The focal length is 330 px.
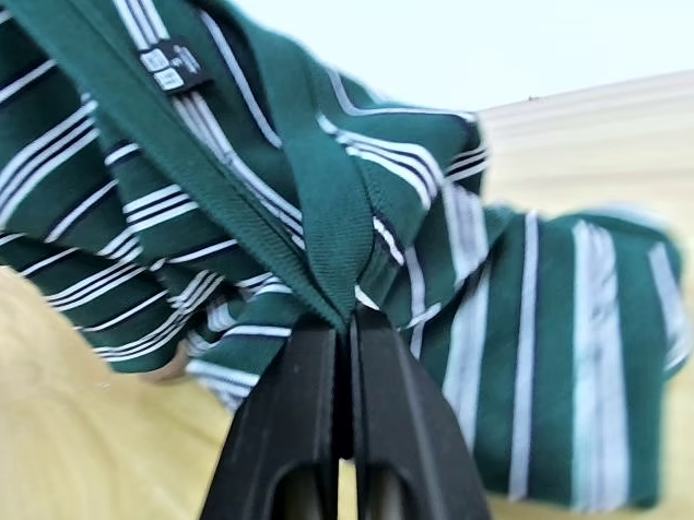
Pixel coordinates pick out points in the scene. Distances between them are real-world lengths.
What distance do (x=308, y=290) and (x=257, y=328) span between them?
0.079 feet

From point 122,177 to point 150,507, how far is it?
122 mm

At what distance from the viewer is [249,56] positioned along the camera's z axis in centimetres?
12.0

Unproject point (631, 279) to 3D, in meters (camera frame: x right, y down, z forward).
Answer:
(0.117, 0.008, 0.136)

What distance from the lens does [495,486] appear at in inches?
3.88

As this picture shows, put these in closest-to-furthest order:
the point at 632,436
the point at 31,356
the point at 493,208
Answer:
1. the point at 632,436
2. the point at 493,208
3. the point at 31,356

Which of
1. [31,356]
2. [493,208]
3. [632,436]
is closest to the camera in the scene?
[632,436]

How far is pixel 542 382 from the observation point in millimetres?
116

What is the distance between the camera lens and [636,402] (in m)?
0.106

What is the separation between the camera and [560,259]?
0.143m

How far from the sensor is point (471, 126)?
0.435 feet

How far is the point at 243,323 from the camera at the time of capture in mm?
106

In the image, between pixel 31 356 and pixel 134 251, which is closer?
pixel 134 251

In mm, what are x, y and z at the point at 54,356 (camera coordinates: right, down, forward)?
(-218, 72, 242)

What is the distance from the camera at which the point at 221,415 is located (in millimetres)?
150

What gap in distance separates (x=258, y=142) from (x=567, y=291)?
0.134 m

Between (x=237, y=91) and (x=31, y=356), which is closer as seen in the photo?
(x=237, y=91)

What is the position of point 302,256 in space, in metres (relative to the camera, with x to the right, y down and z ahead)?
(-0.013, -0.001, 0.095)

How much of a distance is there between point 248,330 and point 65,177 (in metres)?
0.084

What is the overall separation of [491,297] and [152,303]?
0.153 meters

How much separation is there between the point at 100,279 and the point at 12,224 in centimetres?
3.3

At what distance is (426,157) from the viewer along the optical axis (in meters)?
0.117
